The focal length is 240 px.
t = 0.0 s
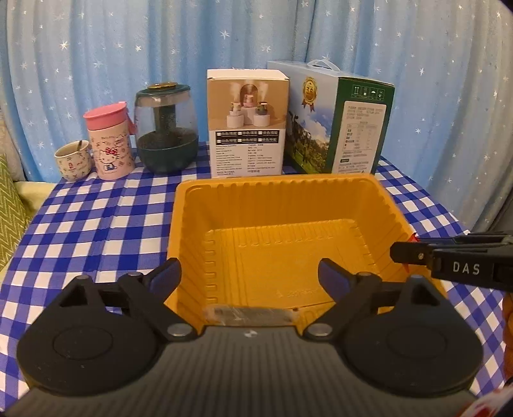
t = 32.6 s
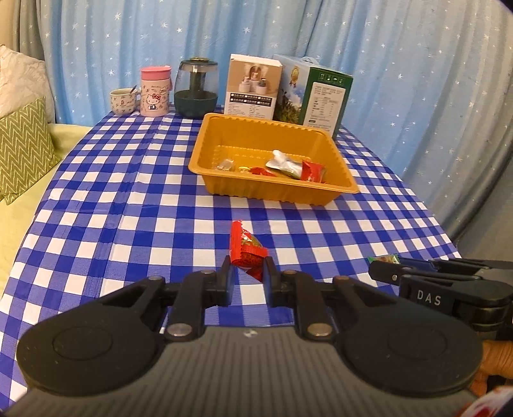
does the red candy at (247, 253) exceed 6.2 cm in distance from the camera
Yes.

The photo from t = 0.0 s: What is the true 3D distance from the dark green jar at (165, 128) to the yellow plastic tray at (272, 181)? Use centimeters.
~22.9 cm.

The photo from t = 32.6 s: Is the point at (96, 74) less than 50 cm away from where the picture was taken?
No.

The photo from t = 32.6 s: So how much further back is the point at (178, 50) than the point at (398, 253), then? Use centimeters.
~39.4 cm.

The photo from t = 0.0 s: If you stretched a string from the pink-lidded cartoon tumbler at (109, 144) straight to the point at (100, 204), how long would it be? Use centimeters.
~11.5 cm.

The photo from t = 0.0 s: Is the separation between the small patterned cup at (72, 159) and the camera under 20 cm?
No.

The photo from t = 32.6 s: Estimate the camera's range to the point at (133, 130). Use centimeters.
~52.2 cm.

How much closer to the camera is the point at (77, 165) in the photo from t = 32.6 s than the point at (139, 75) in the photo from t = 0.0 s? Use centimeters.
18.4 cm.

